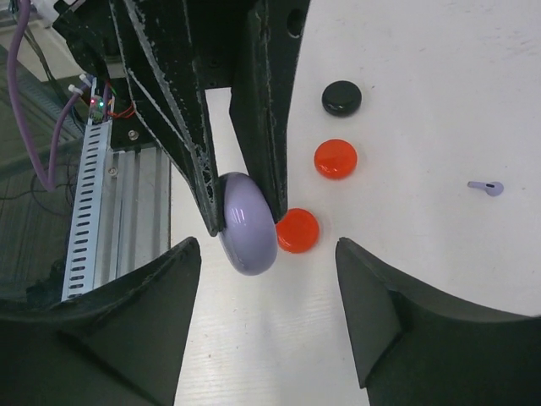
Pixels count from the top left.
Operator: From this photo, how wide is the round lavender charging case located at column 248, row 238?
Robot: around 0.8 inches
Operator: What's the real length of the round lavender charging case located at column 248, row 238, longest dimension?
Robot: around 1.7 inches
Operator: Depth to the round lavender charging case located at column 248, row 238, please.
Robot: around 5.3 inches
